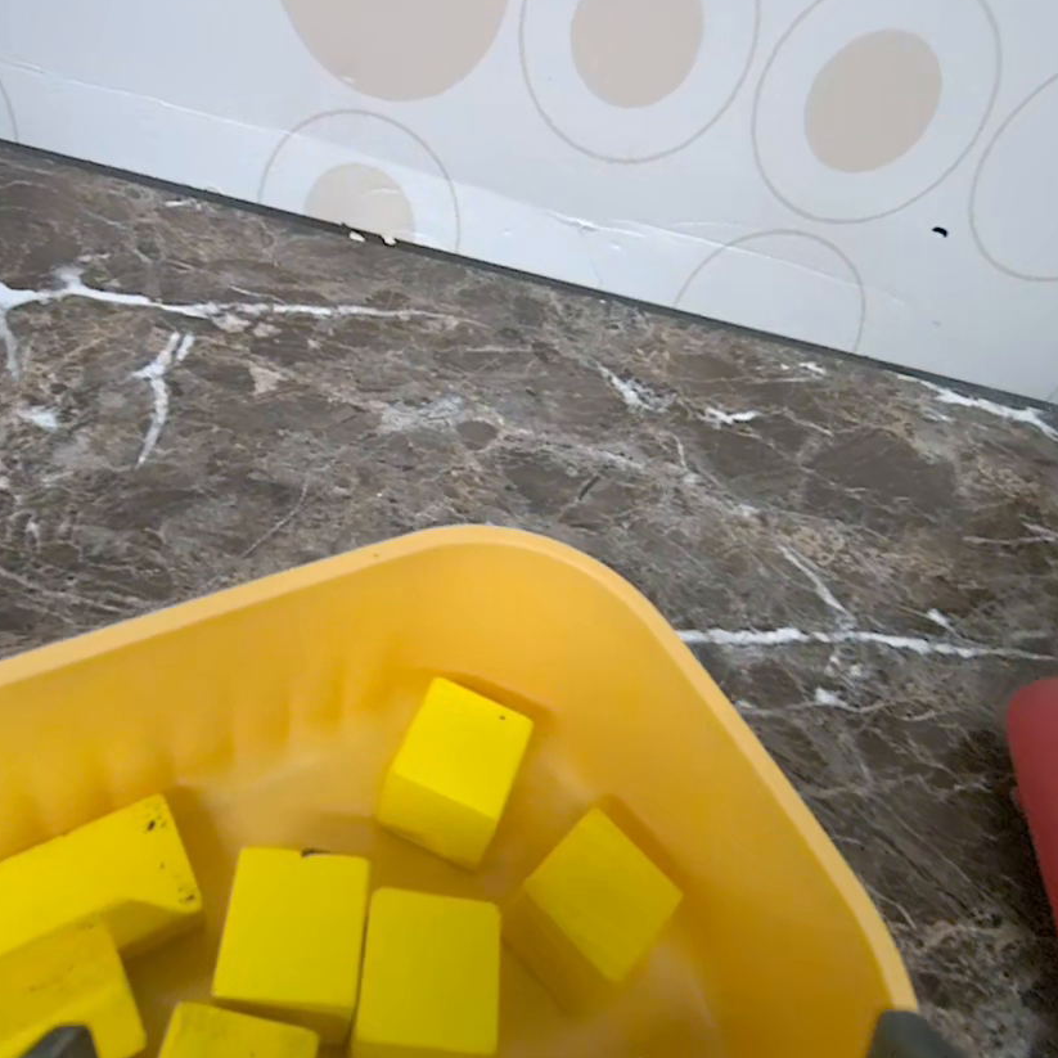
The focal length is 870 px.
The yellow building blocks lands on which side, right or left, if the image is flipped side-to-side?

Right.

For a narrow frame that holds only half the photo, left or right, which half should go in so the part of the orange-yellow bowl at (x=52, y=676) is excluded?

Right.

